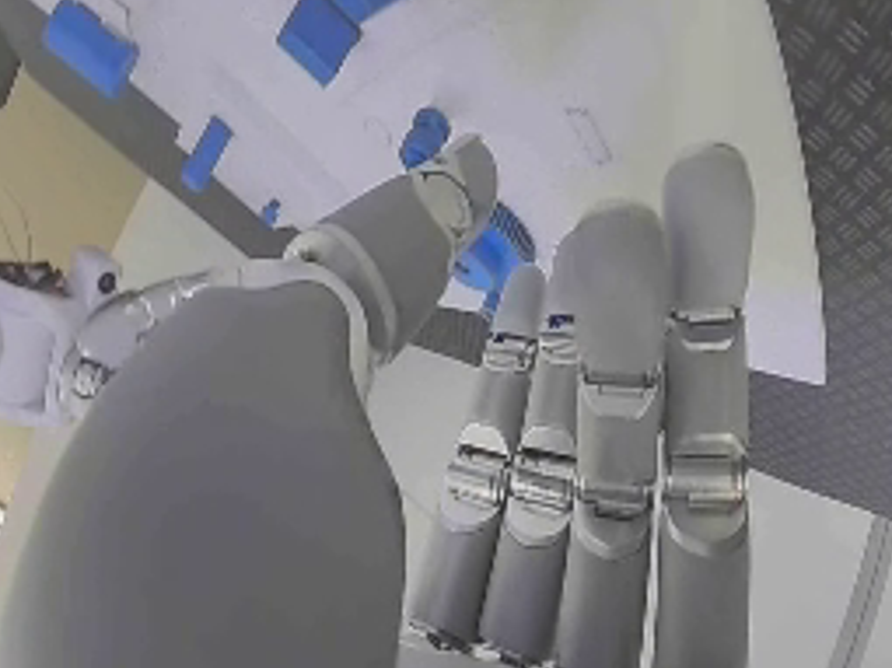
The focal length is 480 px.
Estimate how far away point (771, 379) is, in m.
0.181
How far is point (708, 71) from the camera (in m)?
0.091
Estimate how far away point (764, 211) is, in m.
0.111
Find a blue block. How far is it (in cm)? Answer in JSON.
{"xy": [316, 29], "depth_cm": 13.3}
